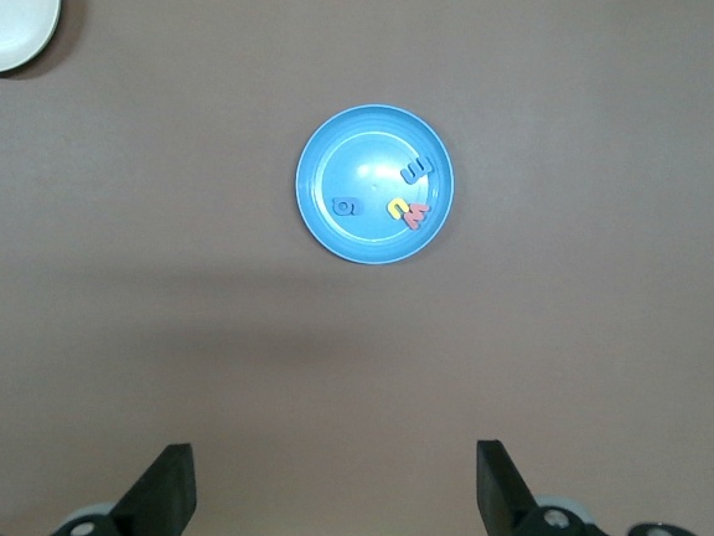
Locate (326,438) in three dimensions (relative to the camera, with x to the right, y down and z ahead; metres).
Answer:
(-0.042, 0.239, 0.669)

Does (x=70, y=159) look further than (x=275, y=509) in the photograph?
No

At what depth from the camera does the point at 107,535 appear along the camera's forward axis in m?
0.102

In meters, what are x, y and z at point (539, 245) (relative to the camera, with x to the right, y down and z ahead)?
(0.242, -0.030, 0.629)

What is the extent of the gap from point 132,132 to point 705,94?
738 mm

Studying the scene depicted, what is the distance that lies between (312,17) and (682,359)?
0.669m

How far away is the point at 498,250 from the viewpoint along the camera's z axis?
0.631 metres

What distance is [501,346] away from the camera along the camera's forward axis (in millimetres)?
647

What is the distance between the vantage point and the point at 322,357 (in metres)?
0.655

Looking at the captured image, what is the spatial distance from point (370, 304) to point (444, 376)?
0.143 metres

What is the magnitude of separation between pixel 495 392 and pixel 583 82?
423 mm

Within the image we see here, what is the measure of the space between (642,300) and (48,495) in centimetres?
87.6

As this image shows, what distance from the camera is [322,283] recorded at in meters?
0.642

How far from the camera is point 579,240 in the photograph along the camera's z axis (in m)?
0.627

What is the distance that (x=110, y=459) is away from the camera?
679mm

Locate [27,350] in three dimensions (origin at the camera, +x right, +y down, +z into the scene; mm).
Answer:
(-452, 113, 663)

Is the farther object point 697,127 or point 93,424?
point 93,424

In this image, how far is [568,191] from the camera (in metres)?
0.620

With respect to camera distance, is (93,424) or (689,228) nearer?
(689,228)

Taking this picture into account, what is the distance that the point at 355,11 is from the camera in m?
0.598

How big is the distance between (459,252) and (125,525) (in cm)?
56.0
